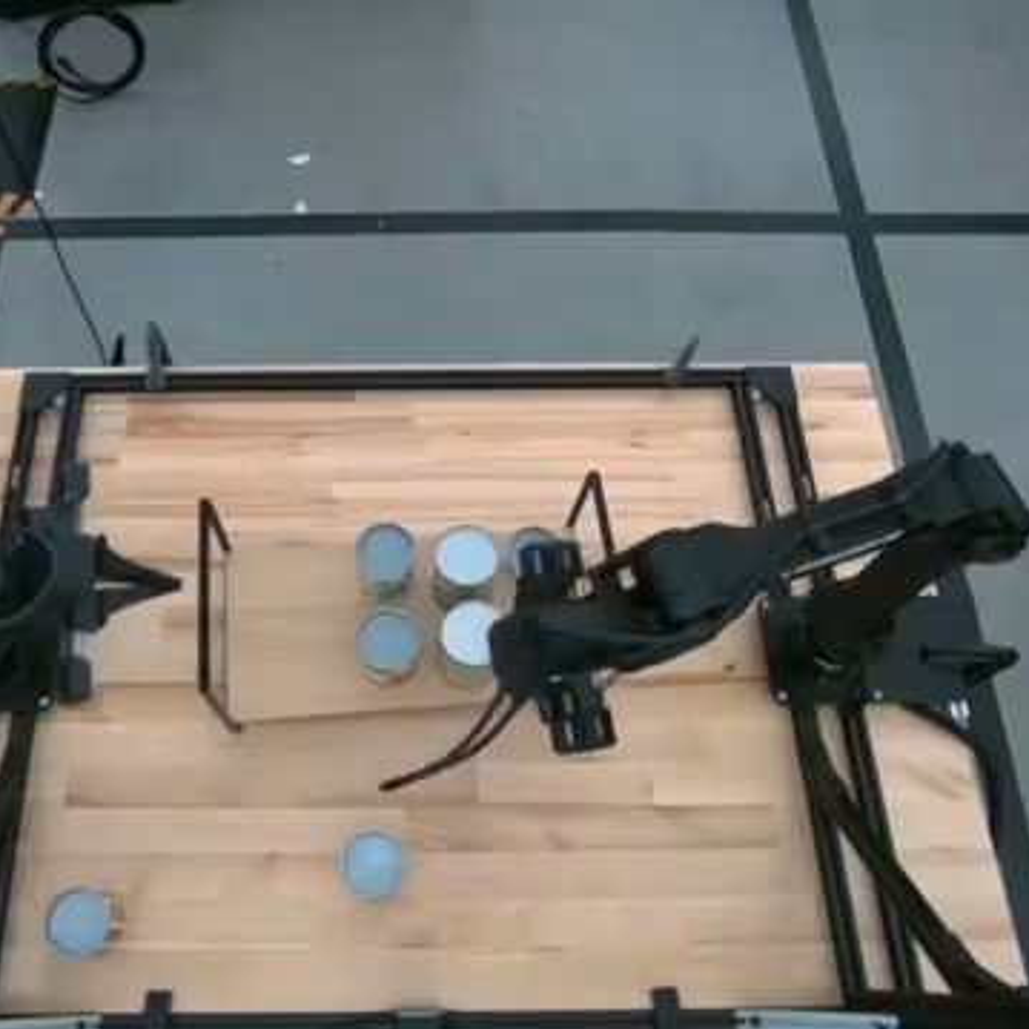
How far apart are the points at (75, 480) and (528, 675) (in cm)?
36.7
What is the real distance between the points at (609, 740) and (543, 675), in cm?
16.1
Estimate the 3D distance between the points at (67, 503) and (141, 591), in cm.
8.9
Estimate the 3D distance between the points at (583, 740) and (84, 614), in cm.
41.0
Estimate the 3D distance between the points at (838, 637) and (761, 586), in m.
0.330
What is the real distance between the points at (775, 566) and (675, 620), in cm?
8.0
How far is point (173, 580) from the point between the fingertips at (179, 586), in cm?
1.0
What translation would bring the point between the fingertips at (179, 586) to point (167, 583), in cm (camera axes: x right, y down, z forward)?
-0.7, -0.3, -0.9
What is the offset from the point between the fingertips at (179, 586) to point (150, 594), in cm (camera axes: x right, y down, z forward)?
-1.7, 0.5, -2.3
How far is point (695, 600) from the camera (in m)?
0.616
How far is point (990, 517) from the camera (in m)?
0.666
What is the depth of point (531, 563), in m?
0.791
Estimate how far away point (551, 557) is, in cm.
79.4
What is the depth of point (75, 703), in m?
0.656
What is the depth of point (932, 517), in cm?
62.2
